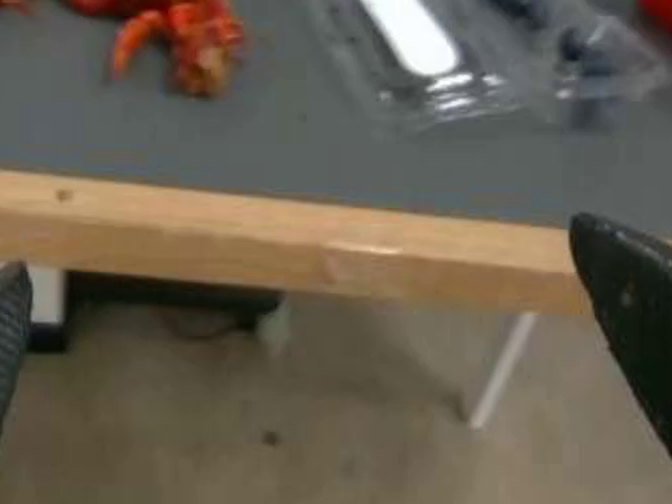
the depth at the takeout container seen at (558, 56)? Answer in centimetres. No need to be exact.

47 centimetres.

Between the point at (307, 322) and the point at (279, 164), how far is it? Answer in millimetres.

1110 millimetres.

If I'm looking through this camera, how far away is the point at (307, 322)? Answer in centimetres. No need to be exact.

142 centimetres.

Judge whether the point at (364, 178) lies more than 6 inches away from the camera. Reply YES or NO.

YES.

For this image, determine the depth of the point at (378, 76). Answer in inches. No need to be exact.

15 inches.

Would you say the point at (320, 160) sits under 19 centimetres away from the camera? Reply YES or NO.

NO.

